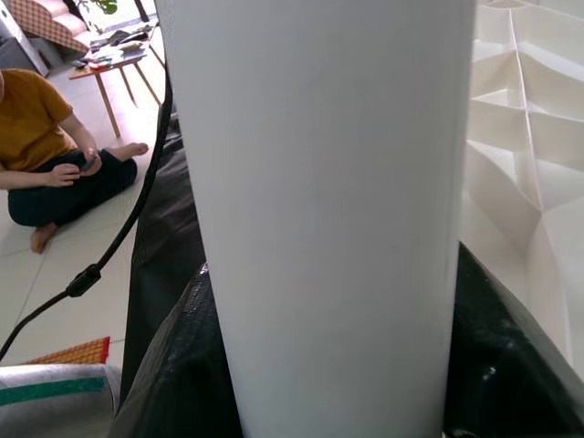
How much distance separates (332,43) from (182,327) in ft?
0.160

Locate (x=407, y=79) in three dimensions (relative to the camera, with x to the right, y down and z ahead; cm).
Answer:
(1.6, -1.9, 5.1)

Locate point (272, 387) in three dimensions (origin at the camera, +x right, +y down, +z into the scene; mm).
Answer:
(-3, 27, 57)

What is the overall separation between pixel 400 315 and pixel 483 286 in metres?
0.018

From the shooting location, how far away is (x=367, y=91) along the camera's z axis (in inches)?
1.99

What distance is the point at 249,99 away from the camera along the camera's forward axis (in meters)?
0.052

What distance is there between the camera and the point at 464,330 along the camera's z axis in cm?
5.6

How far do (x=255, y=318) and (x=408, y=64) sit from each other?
0.042 m

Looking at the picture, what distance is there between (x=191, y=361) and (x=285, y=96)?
0.041m

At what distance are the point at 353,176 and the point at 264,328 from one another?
26mm

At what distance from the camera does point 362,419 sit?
0.056 m

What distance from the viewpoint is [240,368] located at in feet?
0.192

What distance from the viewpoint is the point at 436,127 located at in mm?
56

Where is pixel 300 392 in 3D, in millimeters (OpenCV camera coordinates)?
(1, 27, 56)

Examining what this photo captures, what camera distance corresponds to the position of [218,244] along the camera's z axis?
5.7cm

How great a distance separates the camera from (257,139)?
0.174 ft

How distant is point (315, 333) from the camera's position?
54 mm

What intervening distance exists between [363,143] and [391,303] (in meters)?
0.023
